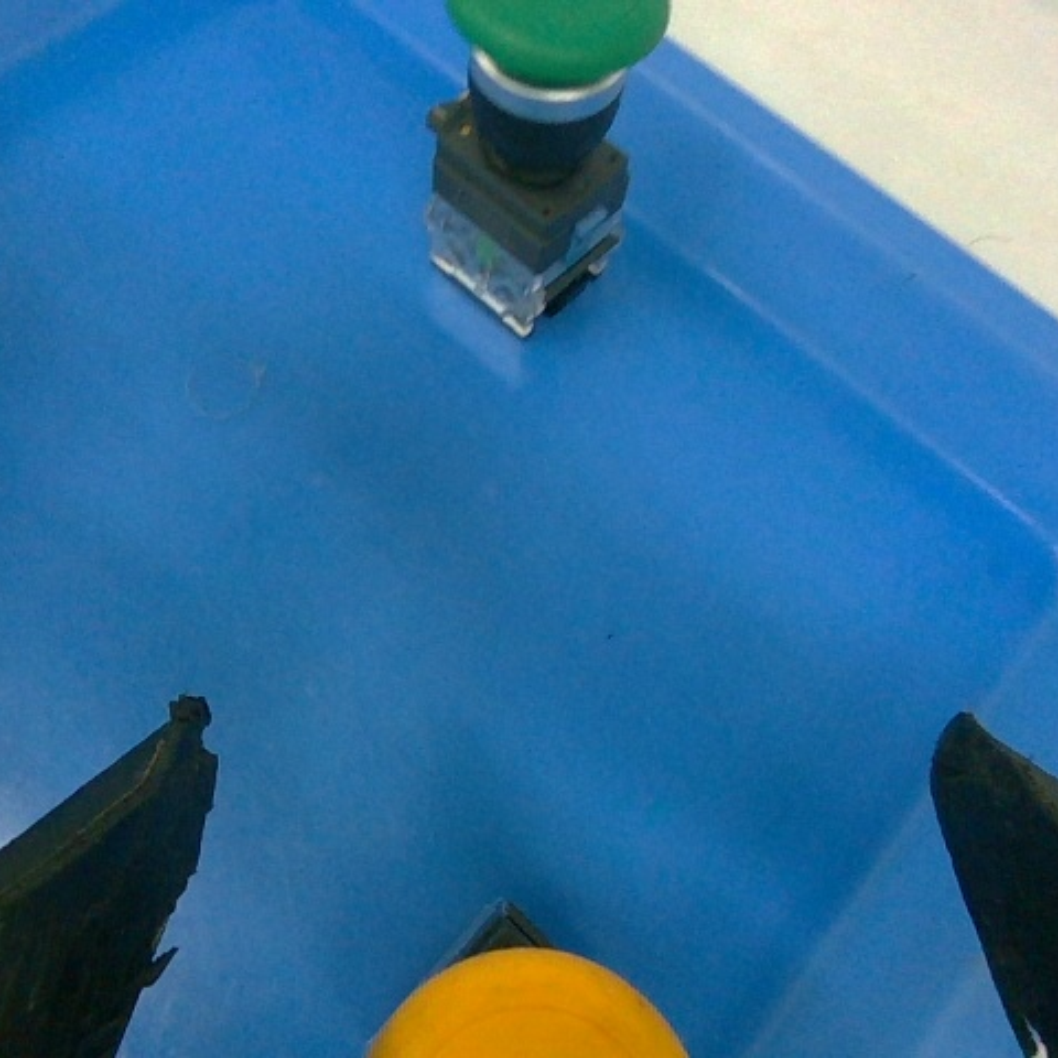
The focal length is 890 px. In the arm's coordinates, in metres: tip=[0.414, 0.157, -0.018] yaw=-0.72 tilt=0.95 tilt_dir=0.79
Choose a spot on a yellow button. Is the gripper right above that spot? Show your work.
Yellow button: at (523, 1010)
Spot straight below the gripper: (513, 827)
Error right in the image ≈ -0.005 m
Error up in the image ≈ -0.026 m
Image right, in the arm's axes = (cos(yaw), sin(yaw)) = (cos(-0.72), sin(-0.72)) = (0.752, -0.659)
Image up, in the arm's axes = (-sin(yaw), cos(yaw)) = (0.659, 0.752)
Move = error right × image right + error up × image up = -0.005 × (0.752, -0.659) + (-0.026) × (0.659, 0.752) = (-0.021, -0.016) m
New position = tip + move = (0.414, 0.157) + (-0.021, -0.016) = (0.393, 0.141) m
Distance to move = √((-0.021)² + (-0.016)²) = 0.026 m
Lined up (within 0.02 m)? 0.026 ≥ 0.02, so no
